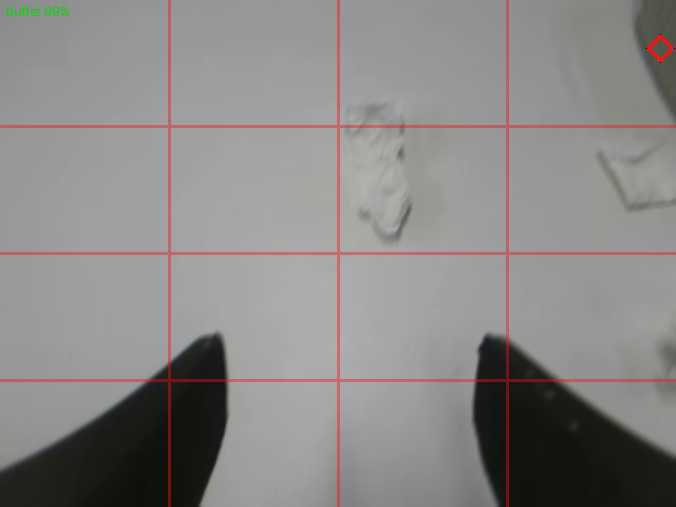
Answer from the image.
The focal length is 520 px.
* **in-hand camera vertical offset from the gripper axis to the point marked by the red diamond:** 2.5 inches up
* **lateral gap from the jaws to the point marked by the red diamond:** 8.8 inches to the right
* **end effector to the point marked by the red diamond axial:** 11.5 inches
